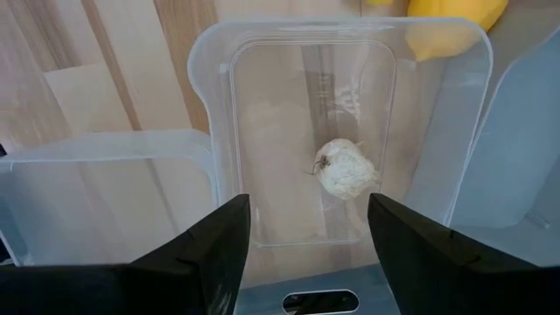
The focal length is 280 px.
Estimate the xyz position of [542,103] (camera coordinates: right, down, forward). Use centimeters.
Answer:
(20.6, -4.4, 22.3)

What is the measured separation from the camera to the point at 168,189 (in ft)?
0.767

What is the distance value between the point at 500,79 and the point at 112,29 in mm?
238

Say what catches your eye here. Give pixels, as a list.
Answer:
- clear bin (219, 104)

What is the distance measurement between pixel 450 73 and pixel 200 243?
21.9 centimetres

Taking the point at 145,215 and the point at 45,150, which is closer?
the point at 45,150

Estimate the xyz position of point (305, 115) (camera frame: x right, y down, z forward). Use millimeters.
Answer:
(18, -34, 216)

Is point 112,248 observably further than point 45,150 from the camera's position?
Yes

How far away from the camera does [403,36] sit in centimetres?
19.8

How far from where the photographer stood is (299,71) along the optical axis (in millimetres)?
202

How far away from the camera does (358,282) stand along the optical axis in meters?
0.247

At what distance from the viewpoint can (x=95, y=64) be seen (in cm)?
19.2

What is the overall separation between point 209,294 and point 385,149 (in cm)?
20.0

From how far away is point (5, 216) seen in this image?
0.224 metres

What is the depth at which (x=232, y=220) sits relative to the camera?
80 millimetres

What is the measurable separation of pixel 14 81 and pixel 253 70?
16.4cm

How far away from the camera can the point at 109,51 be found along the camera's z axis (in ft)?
0.620

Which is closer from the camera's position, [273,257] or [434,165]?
[434,165]
